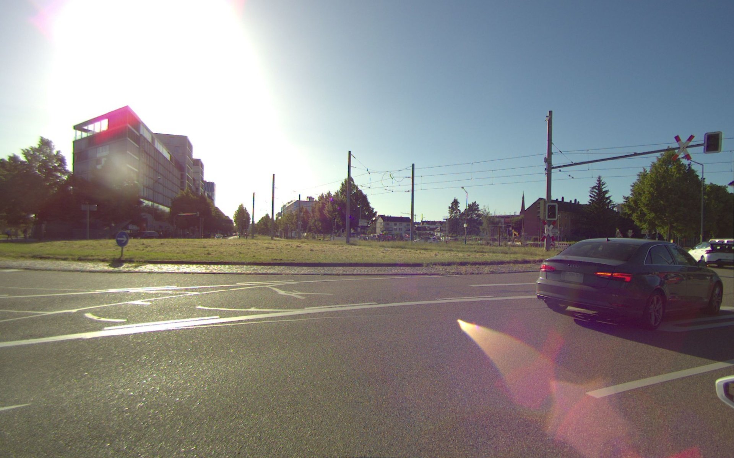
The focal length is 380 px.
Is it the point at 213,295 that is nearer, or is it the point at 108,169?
the point at 213,295

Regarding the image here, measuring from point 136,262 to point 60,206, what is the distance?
50915 mm

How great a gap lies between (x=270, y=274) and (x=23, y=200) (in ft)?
179

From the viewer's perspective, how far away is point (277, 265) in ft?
40.9

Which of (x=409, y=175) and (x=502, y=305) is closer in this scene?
(x=502, y=305)

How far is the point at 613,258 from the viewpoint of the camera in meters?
5.74

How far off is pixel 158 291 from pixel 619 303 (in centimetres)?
859

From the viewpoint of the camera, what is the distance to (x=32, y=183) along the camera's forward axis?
157 ft

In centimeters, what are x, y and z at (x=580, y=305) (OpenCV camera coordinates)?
(311, 105, 557)

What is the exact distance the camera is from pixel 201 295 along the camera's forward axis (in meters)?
7.40

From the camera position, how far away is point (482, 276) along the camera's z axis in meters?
11.8

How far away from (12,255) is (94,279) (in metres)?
8.50

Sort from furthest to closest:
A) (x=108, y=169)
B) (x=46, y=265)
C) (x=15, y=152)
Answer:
(x=108, y=169) > (x=15, y=152) > (x=46, y=265)

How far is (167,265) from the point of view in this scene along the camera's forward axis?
460 inches

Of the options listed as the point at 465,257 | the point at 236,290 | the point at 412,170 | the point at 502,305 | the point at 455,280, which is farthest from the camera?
the point at 412,170

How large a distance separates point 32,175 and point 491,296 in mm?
60190

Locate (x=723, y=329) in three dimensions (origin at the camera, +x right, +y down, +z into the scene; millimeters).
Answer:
(5478, 1462, 5827)

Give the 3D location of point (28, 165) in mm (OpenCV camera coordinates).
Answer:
(-44721, -8341, 49396)

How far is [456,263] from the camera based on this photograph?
14.8 m

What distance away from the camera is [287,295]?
772cm

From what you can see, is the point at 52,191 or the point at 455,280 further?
the point at 52,191

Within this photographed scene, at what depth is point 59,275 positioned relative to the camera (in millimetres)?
9687

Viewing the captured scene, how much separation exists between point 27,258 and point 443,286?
555 inches
